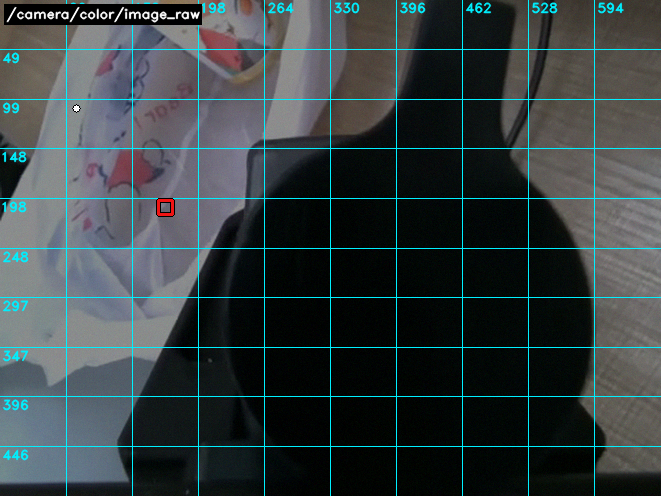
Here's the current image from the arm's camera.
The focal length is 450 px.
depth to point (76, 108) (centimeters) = 28.5
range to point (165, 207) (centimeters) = 38.2
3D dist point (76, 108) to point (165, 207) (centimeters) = 11.6
